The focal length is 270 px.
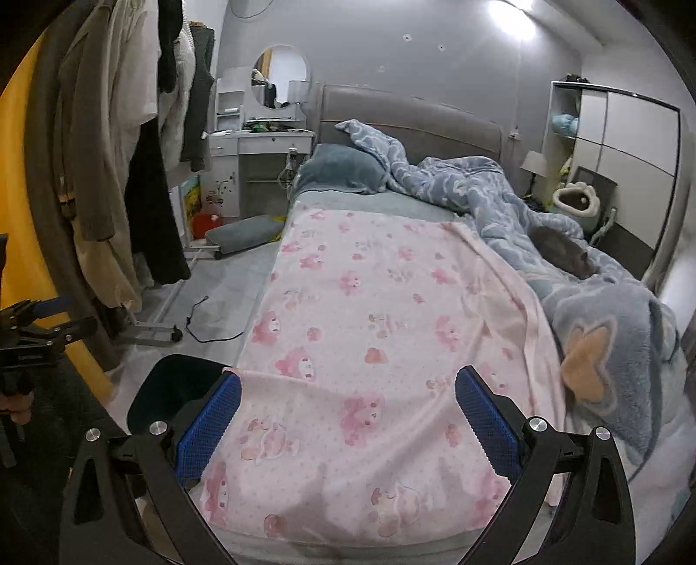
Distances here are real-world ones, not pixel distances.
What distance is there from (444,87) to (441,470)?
2318 millimetres

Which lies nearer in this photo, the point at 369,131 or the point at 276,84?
the point at 369,131

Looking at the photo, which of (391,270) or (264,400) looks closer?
(264,400)

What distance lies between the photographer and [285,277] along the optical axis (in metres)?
0.483

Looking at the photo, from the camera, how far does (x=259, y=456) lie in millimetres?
207

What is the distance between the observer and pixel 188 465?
55 millimetres

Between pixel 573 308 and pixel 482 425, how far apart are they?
0.974ft

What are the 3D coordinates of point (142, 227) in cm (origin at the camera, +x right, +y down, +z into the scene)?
(-58.8, -18.7, 58.4)

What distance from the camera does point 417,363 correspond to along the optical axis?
12.98 inches

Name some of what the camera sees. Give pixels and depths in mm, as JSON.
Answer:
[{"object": "pink patterned blanket", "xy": [373, 313], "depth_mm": 408}, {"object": "white vanity", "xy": [260, 144], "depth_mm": 1446}]

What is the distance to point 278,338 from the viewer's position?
1.140 ft

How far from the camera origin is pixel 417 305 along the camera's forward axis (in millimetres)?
437

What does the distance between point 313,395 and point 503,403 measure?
8.51 inches

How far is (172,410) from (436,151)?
205.1 cm

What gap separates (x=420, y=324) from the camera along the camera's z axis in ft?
1.306

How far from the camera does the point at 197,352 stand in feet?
2.730

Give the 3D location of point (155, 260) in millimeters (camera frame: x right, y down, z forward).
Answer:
(-572, -98, 647)

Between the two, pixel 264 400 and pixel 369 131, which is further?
pixel 369 131
